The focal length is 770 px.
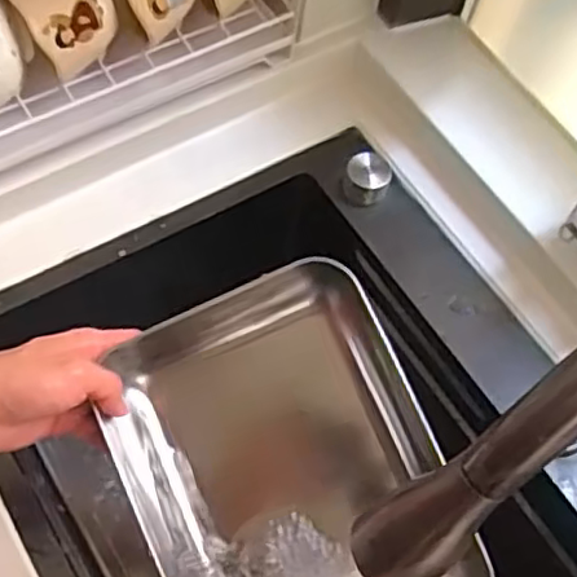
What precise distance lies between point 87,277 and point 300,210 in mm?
201

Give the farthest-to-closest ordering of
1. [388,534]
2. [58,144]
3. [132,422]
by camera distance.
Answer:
[58,144], [132,422], [388,534]

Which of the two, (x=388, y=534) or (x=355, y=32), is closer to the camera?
(x=388, y=534)

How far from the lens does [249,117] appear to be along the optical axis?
0.757 metres

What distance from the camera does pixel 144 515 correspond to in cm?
51.2

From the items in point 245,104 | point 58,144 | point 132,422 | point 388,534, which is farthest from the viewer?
point 245,104

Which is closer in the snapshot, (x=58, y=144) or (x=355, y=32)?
(x=58, y=144)

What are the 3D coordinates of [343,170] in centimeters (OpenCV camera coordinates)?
(5.0, -10.9, 74.2)

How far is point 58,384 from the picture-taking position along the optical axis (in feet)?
1.524

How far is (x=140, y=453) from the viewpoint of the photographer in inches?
20.95

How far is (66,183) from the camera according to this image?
0.682 m

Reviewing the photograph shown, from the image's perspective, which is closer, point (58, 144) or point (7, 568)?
point (7, 568)

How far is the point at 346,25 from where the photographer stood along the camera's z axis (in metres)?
0.775

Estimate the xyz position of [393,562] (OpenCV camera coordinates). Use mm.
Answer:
(54, 141, 384)

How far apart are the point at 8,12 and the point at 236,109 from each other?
0.227 metres

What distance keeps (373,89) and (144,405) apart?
40.6cm

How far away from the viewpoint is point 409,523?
372 mm

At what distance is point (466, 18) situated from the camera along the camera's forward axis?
2.655 ft

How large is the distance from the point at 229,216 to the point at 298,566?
0.328m

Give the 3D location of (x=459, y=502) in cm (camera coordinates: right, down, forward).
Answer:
(7.9, 10.0, 35.0)

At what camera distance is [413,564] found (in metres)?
0.381

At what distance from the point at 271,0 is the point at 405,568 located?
516 mm

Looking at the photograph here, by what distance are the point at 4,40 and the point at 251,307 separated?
0.278m
